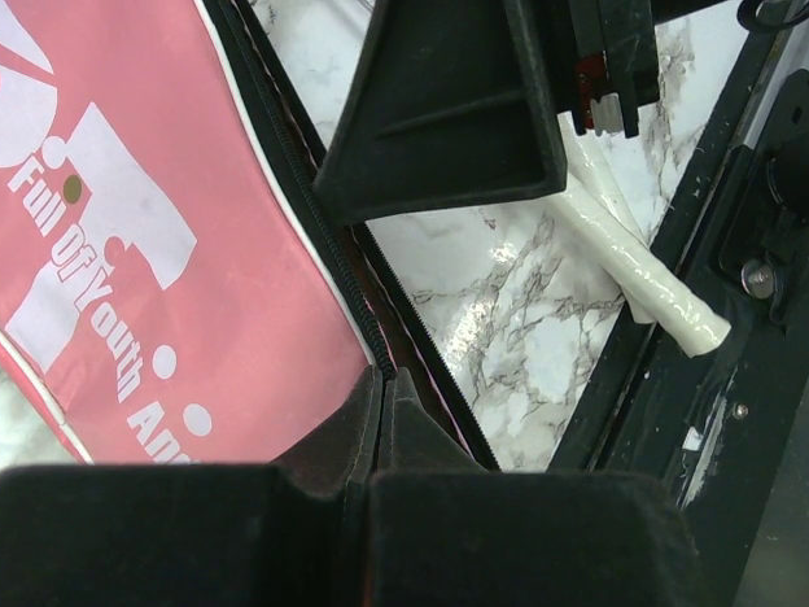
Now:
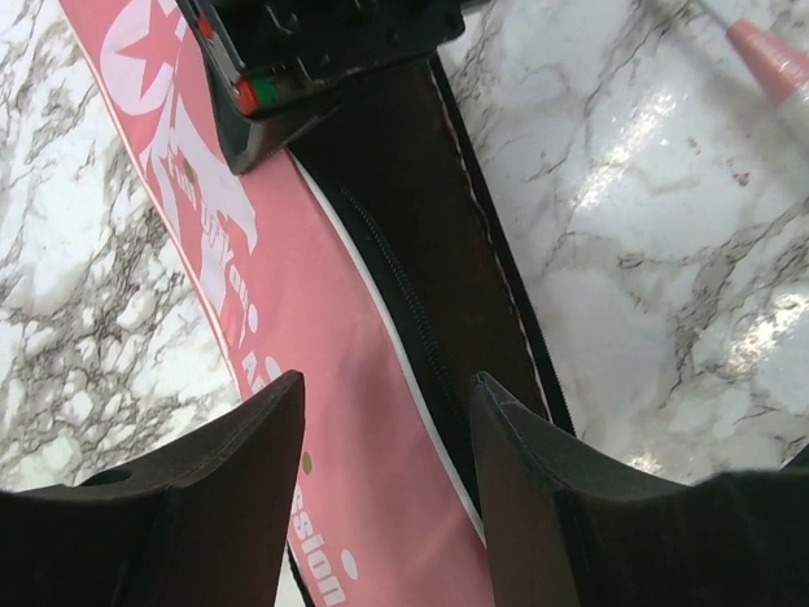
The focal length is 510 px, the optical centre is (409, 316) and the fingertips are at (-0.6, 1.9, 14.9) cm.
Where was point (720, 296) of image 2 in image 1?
[493, 318]
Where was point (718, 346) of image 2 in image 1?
[499, 360]
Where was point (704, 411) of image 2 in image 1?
[499, 416]
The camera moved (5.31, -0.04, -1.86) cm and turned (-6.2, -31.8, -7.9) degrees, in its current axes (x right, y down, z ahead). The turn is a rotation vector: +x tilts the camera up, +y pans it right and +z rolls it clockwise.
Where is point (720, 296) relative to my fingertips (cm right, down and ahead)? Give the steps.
Match in image 1: (493, 318)
Lens distortion: small
Without the rotation = (493, 318) rotated by (6.2, 31.8, 7.9) degrees = (858, 293)
Shift in x = 858 - 720 = 138 px
Pixels from centre = 858 - 409 = 449 px
Depth = (focal length * move right - pixels from centre * move ahead) / shift = (510 * 5.31 - 449 * (-1.86)) / 138 = (2708.1 - (-835.14)) / 138 = 3543.24 / 138 = 25.7 cm
Right of the camera: about 15.9 cm
Down from the camera: about -1.0 cm
Offset = (right, down, depth) - fingertips = (15.9, -1.0, 25.7) - (-0.6, 1.9, 14.9) = (16.5, -2.9, 10.8) cm
Between the fingers? no
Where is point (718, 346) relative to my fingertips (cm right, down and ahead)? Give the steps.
Match in image 1: (499, 360)
Lens distortion: small
Without the rotation = (499, 360) rotated by (6.2, 31.8, 7.9) degrees = (856, 348)
Shift in x = 856 - 718 = 138 px
Pixels from centre = 856 - 409 = 447 px
Depth = (focal length * move right - pixels from centre * move ahead) / shift = (510 * 5.31 - 447 * (-1.86)) / 138 = (2708.1 - (-831.42)) / 138 = 3539.52 / 138 = 25.6 cm
Right of the camera: about 15.7 cm
Down from the camera: about 1.6 cm
Offset = (right, down, depth) - fingertips = (15.7, 1.6, 25.6) - (-0.6, 1.9, 14.9) = (16.3, -0.3, 10.7) cm
Between the fingers? no
